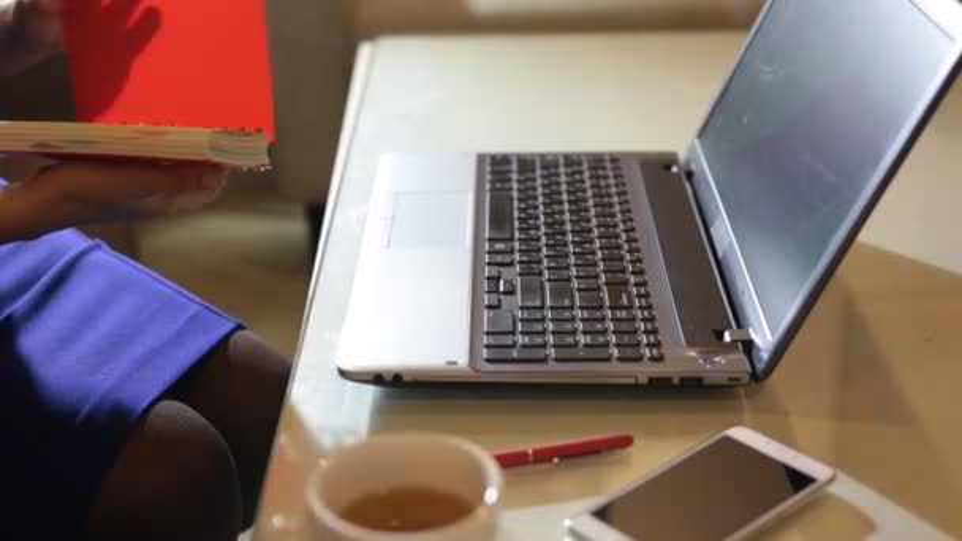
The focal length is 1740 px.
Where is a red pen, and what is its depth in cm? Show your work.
Position in the image: (562, 450)
Opposite edges: (496, 459), (633, 438)
Apparent size = sqrt((633 - 496)^2 + (459 - 438)^2) = 139 px
Physical size ≈ 8.2 cm
Distance from the camera = focal length * physical size / apparent size = 1740 * 8.2 / 139 = 102.6 cm
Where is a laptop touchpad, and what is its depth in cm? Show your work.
Position in the image: (429, 220)
Opposite edges: (391, 225), (469, 215)
Apparent size = sqrt((469 - 391)^2 + (225 - 215)^2) = 79 px
Physical size ≈ 5.6 cm
Distance from the camera = focal length * physical size / apparent size = 1740 * 5.6 / 79 = 123.3 cm
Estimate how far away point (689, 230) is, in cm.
123.8
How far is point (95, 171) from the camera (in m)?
1.078
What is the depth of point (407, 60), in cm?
159.0
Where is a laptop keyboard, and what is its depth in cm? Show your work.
Position in the image: (564, 263)
Opposite edges: (535, 155), (587, 361)
Apparent size = sqrt((587 - 535)^2 + (361 - 155)^2) = 212 px
Physical size ≈ 14.4 cm
Distance from the camera = focal length * physical size / apparent size = 1740 * 14.4 / 212 = 118.2 cm
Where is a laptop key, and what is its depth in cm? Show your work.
Position in the image: (579, 355)
Opposite edges: (551, 355), (609, 355)
Apparent size = 609 - 551 = 58 px
Physical size ≈ 3.6 cm
Distance from the camera = focal length * physical size / apparent size = 1740 * 3.6 / 58 = 108.0 cm
